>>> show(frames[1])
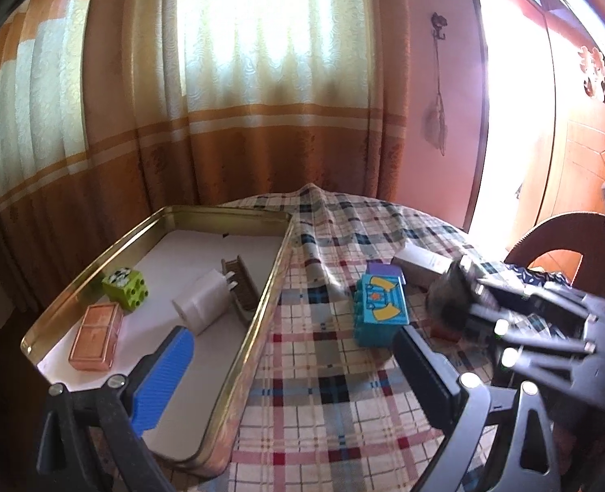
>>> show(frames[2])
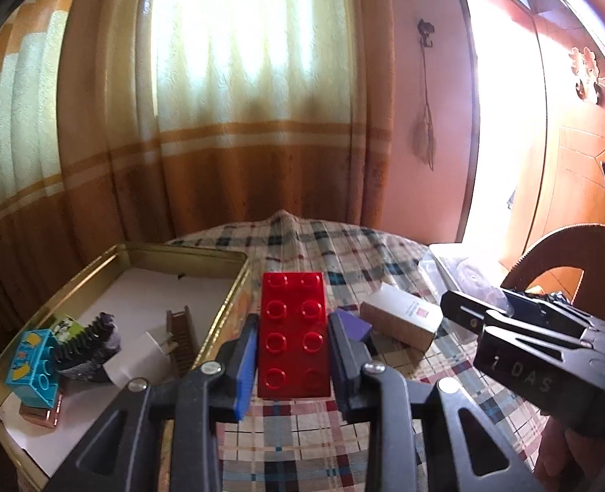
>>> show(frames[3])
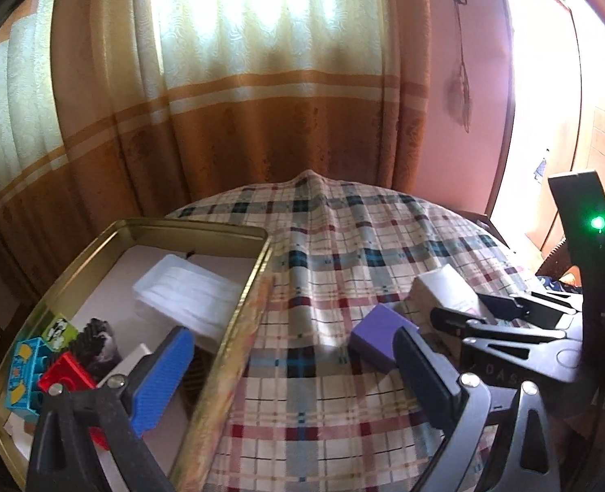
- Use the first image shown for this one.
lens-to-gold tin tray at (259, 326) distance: 16.8 centimetres
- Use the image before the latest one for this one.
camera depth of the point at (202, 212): 66.0 centimetres
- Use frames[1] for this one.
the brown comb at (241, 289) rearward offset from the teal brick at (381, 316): 3.8 centimetres
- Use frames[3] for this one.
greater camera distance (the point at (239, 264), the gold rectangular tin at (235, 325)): the point at (239, 264)
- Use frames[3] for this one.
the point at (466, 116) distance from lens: 59.1 centimetres
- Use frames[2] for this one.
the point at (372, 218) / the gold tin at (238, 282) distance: 54.1 centimetres
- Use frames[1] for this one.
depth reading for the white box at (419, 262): 25.9 centimetres
